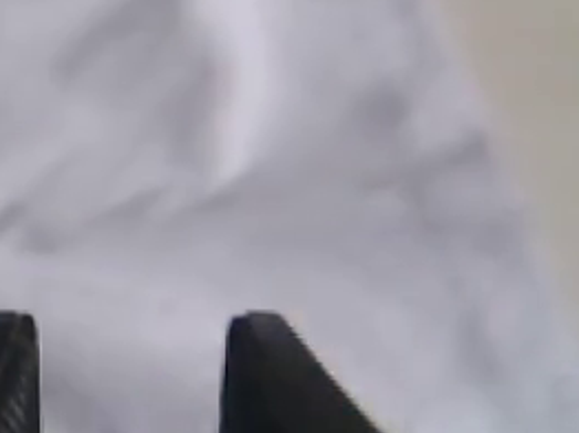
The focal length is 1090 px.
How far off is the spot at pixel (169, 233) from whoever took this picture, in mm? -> I'd estimate 270 mm.
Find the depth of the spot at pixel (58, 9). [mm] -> I'd estimate 288 mm.
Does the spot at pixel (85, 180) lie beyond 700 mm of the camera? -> No.
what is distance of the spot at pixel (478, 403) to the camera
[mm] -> I'd estimate 264 mm.
